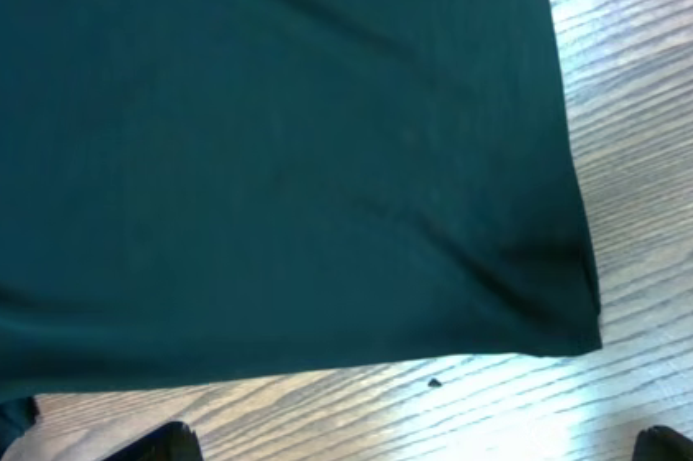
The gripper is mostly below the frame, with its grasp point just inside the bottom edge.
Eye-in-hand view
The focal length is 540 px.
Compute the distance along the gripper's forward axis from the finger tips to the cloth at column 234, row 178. 22.1 centimetres.
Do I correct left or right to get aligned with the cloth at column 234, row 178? Left.
